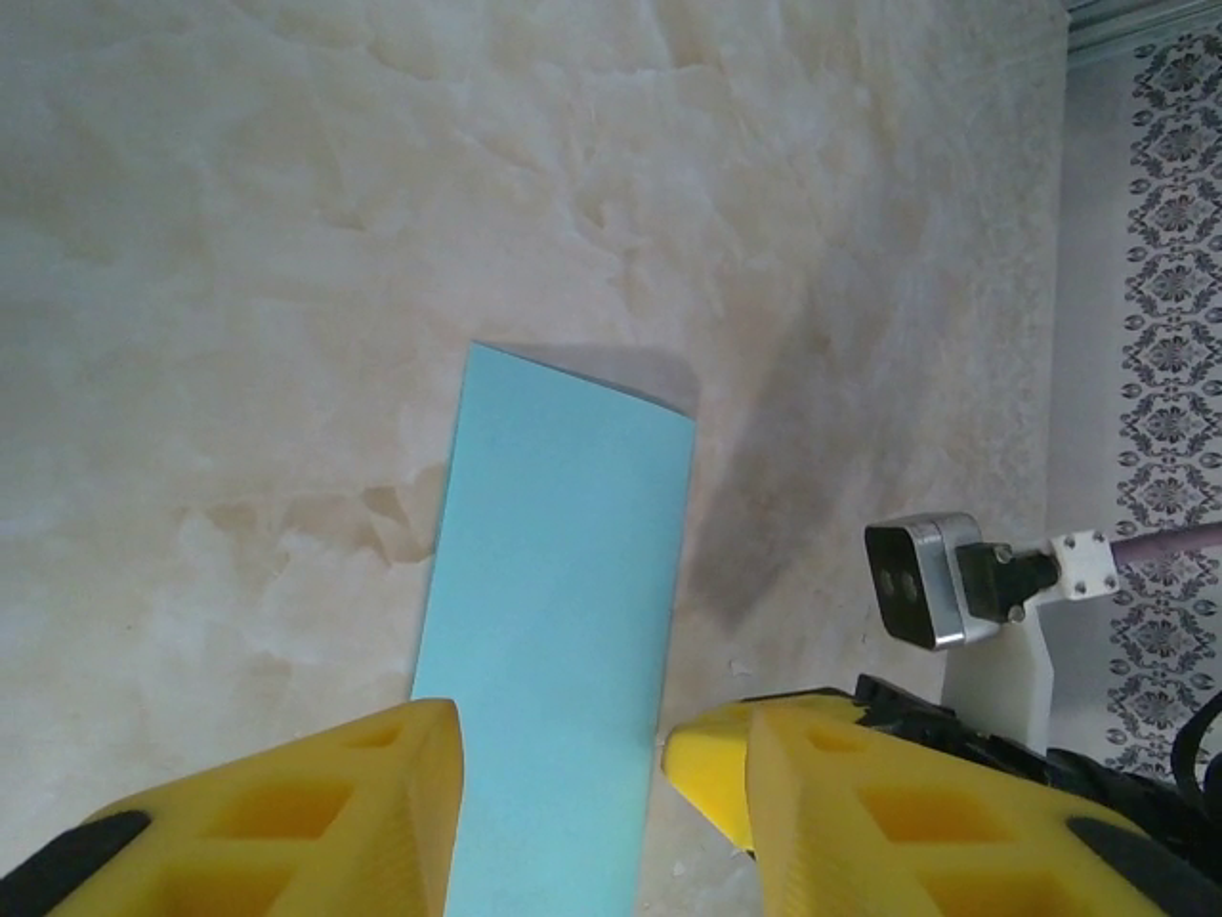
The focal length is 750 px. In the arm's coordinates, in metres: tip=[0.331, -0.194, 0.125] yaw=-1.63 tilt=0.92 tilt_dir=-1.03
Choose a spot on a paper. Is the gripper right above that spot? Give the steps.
Paper: at (564, 593)
Spot straight below the gripper: (245, 617)
Error right in the image ≈ 0.097 m
Error up in the image ≈ -0.004 m
Image right, in the arm's axes = (cos(yaw), sin(yaw)) = (cos(-1.63), sin(-1.63)) = (-0.059, -0.998)
Image up, in the arm's axes = (-sin(yaw), cos(yaw)) = (0.998, -0.059)
Move = error right × image right + error up × image up = 0.097 × (-0.059, -0.998) + (-0.004) × (0.998, -0.059) = (-0.010, -0.097) m
New position = tip + move = (0.331, -0.194) + (-0.010, -0.097) = (0.321, -0.291) m
Length of the move = √((-0.010)² + (-0.097)²) = 0.098 m
Lined up (within 0.02 m)? 0.098 ≥ 0.02, so no
